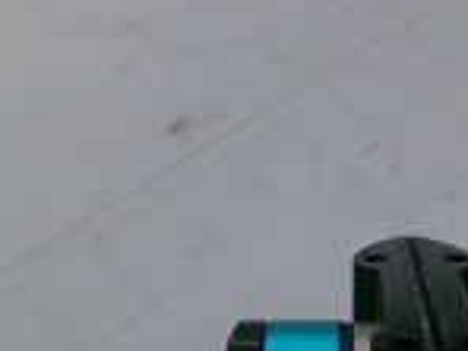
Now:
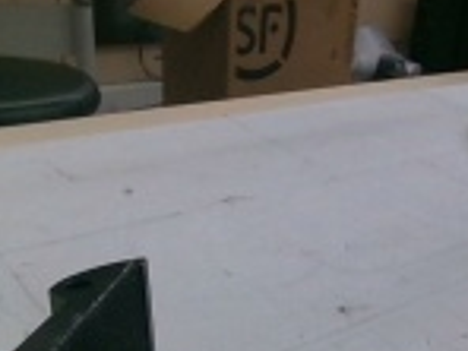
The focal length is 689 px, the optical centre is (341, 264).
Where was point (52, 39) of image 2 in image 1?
out of view
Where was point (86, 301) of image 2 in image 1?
on the gripper
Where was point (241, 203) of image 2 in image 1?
out of view
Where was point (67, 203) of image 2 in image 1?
out of view
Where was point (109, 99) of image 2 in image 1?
out of view
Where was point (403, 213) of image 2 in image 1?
out of view
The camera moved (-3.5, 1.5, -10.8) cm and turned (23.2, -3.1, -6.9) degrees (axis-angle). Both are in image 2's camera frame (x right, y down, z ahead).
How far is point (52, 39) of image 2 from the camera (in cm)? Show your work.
Match in image 1: out of view, so can't triangulate
Depth by eye ≈ 189.4 cm
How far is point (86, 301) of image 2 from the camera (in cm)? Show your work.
Match in image 1: it moves with the camera, so can't triangulate
Depth by eye ≈ 8.4 cm
